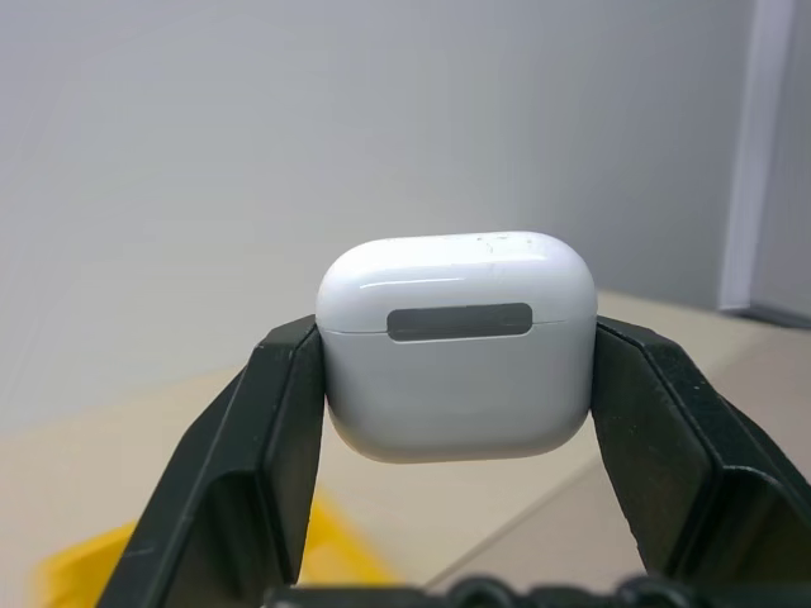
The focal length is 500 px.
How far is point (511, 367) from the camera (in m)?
0.086
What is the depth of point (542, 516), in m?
0.350
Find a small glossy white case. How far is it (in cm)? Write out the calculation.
Position in the image: (458, 336)
Edge pixels: (325, 354), (593, 340)
Size in pixels = sqrt((593 - 325)**2 + (354 - 340)**2) = 268 px
True size ~ 4.7 cm
Depth = focal length * true size / size in pixels = 500 * 4.7 / 268 = 8.8 cm
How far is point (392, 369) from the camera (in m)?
0.087
